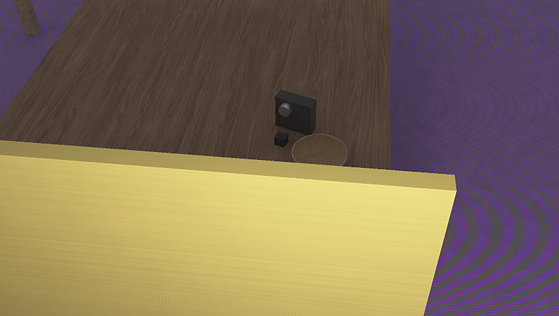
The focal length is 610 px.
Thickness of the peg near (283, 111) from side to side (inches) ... 0.9 inches
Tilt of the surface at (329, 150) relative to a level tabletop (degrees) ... 45 degrees
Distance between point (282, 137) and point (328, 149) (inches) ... 3.6 inches
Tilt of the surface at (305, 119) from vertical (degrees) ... 0 degrees
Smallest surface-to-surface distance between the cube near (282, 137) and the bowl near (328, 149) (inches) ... 1.4 inches
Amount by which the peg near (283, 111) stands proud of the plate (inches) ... 0.5 inches
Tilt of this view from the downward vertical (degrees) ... 47 degrees
